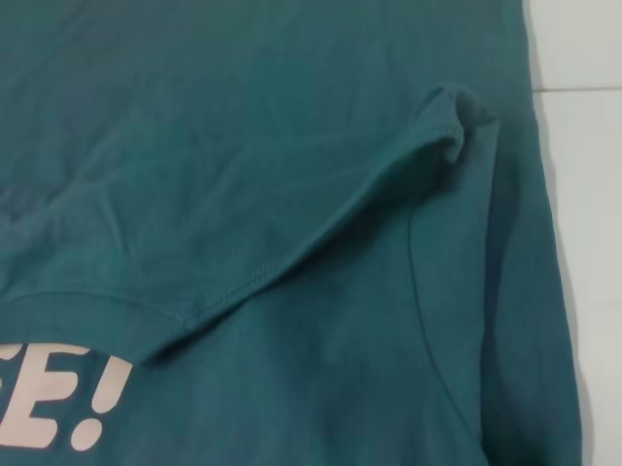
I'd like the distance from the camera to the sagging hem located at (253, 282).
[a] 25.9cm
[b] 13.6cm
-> [a]
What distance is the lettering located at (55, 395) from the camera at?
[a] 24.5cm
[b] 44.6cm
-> [a]
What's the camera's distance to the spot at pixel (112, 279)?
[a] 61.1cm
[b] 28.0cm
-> [b]
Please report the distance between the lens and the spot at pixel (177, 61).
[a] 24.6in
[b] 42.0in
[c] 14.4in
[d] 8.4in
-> [c]
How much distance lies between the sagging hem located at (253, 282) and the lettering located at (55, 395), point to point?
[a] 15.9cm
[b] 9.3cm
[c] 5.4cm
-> [b]
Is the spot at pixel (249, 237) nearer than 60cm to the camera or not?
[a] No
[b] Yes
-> [b]
